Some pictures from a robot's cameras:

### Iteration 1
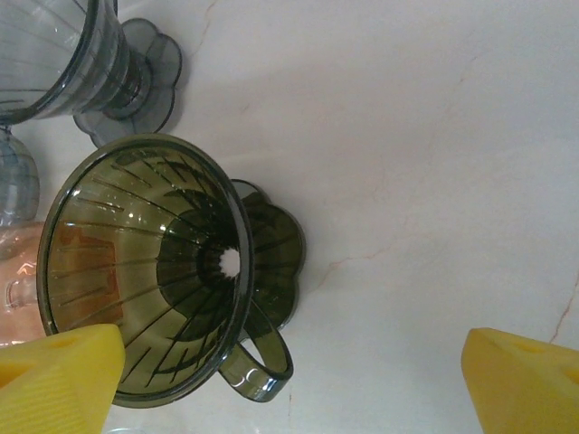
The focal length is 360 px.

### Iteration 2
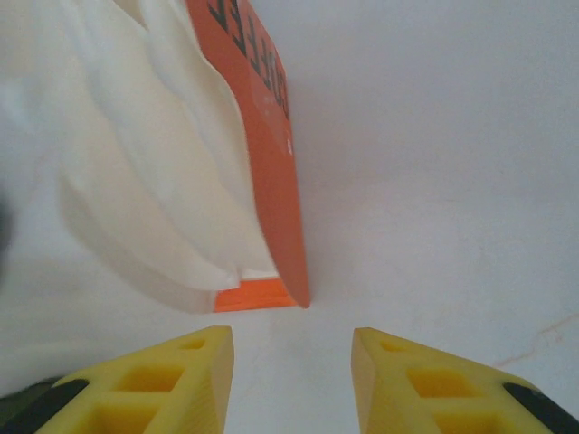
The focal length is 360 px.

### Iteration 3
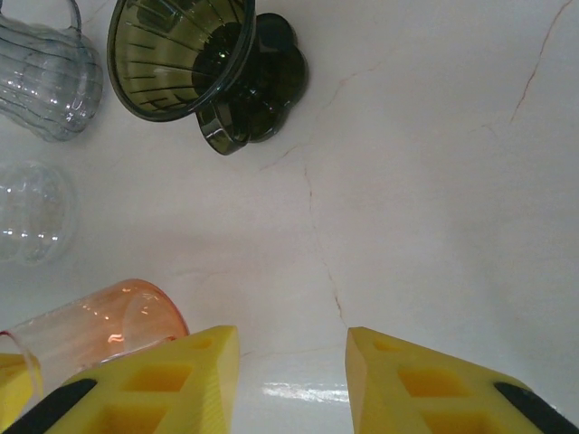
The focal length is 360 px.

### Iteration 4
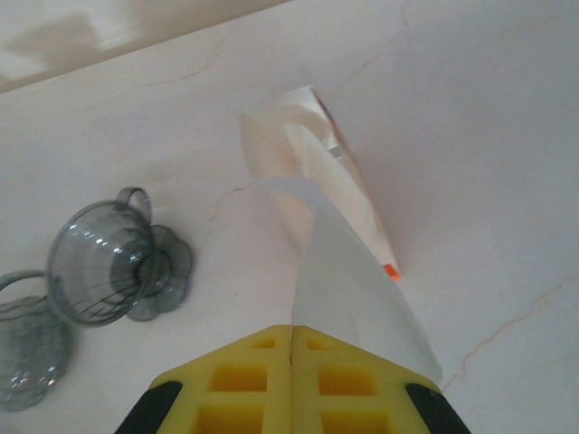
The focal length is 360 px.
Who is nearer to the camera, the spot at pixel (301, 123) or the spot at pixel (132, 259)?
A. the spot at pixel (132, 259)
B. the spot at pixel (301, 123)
B
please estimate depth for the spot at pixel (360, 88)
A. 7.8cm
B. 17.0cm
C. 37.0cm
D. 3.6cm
C
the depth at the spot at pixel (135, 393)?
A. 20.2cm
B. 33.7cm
B
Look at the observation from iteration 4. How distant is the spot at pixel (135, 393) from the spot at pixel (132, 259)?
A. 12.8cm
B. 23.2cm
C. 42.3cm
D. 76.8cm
A
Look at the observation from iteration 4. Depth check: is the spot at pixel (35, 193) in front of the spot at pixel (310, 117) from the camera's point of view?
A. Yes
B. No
B
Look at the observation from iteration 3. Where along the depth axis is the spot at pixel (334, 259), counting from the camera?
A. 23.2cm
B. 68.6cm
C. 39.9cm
A
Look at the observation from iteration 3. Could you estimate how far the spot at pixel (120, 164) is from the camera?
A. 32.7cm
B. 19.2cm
A
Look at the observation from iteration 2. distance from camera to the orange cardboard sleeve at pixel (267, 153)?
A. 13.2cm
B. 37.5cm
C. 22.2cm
A
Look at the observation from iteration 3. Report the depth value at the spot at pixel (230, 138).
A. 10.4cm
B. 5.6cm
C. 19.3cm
C
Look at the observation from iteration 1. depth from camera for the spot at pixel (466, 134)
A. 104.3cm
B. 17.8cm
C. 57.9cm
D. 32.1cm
B
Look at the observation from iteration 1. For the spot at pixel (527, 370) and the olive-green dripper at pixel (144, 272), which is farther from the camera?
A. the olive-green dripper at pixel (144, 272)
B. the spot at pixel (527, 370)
A
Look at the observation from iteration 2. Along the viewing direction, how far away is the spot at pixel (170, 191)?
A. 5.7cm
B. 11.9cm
B
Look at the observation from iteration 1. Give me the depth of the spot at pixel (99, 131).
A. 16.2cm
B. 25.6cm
B
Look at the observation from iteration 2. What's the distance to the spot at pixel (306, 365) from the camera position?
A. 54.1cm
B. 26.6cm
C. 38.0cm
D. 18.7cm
D
